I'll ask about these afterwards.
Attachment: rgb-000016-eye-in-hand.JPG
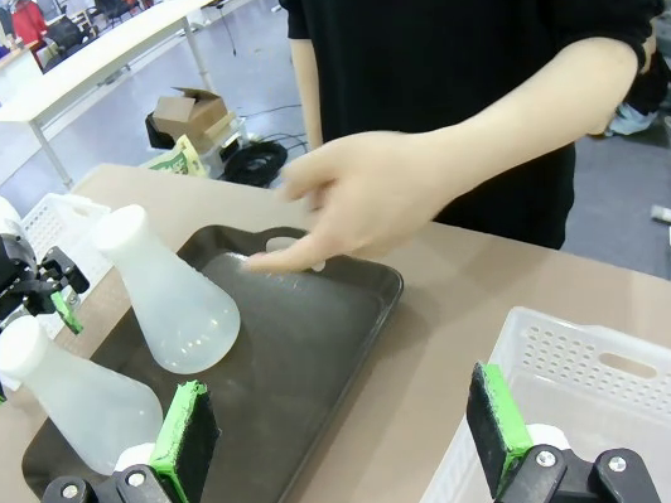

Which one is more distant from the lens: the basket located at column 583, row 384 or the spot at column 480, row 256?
spot at column 480, row 256

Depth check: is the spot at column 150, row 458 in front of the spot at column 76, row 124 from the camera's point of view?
Yes

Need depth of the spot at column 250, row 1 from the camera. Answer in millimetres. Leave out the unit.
4971

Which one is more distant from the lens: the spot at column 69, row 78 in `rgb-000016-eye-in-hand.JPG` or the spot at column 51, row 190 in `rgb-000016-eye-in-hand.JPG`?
spot at column 51, row 190 in `rgb-000016-eye-in-hand.JPG`

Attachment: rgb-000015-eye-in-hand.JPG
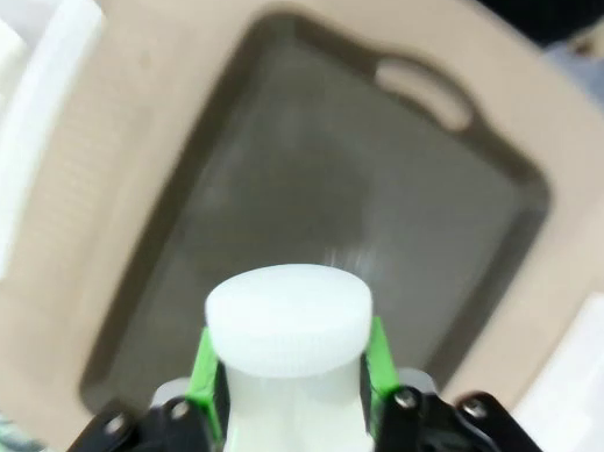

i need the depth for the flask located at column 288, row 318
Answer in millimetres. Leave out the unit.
121

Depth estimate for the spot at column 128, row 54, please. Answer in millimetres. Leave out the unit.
318

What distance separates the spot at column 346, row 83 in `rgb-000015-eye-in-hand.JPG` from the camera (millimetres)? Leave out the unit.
327

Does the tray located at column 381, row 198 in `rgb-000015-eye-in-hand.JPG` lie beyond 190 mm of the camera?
Yes

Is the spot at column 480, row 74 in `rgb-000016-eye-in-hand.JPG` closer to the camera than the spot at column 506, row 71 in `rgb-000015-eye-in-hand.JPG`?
No

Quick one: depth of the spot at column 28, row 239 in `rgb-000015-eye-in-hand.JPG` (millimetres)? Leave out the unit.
338

